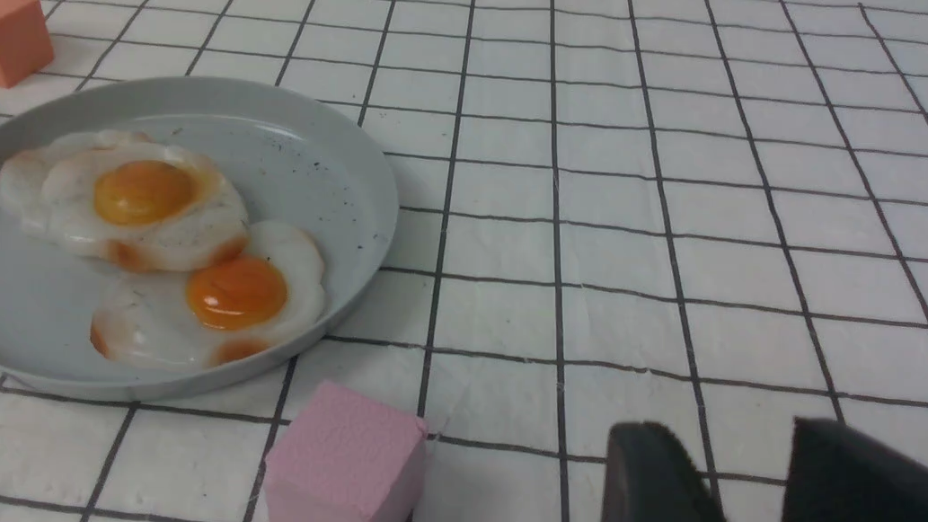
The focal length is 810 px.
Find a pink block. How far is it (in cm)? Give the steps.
Pixel: (347, 473)
Endpoints: (280, 438), (410, 509)
Apparent span = √((410 − 280)² + (509 − 438)²) = 148 px
Actual span ≈ 4.4 cm
Depth = focal length × actual span / apparent span = 810 × 4.4 / 148 = 24.1 cm
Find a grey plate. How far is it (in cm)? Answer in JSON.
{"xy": [341, 172], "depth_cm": 36.8}
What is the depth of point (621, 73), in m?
0.445
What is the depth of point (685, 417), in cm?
27.9
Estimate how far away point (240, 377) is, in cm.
28.1
